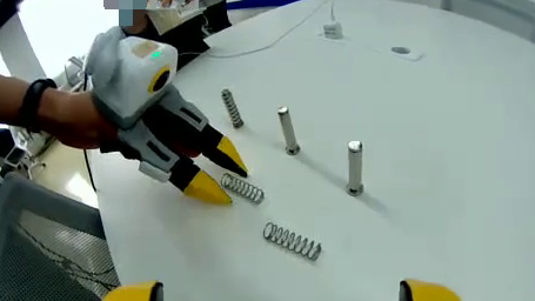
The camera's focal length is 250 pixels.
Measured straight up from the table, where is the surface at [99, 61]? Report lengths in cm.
17.8 centimeters.
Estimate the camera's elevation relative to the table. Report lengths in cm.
19.4 centimeters.
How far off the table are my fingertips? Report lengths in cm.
6.2 centimeters.
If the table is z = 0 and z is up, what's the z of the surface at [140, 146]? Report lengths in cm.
9.1 centimeters.
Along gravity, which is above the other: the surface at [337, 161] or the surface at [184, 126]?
The surface at [184, 126].
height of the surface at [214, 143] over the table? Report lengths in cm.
4.7 centimeters.
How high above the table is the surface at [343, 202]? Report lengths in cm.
0.0 centimeters.
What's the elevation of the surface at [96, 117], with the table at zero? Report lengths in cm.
13.1 centimeters.
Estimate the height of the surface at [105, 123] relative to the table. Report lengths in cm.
12.2 centimeters.
